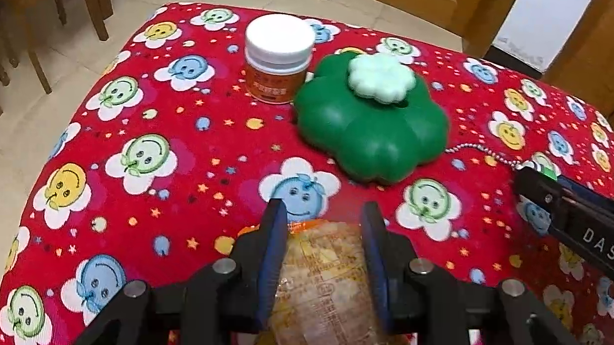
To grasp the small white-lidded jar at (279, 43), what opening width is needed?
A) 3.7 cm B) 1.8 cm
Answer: A) 3.7 cm
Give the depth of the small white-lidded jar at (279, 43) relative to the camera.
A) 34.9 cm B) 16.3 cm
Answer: B) 16.3 cm
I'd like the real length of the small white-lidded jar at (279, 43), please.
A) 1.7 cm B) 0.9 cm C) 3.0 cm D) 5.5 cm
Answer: D) 5.5 cm
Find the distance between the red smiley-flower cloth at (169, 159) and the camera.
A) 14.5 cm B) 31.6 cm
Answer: A) 14.5 cm
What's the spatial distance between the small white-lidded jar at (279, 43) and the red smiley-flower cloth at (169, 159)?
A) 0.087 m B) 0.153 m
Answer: A) 0.087 m
